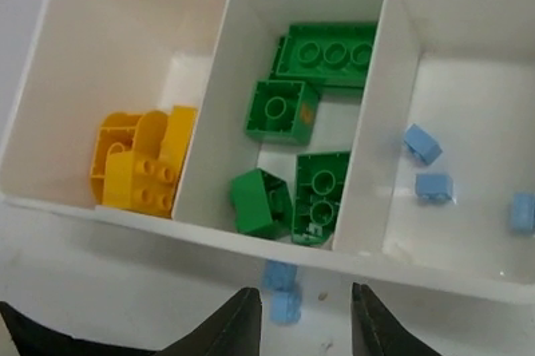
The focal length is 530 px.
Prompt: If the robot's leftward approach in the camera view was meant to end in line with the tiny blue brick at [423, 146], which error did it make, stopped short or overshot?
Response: overshot

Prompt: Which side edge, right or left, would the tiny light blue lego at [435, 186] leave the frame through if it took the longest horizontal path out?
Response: left

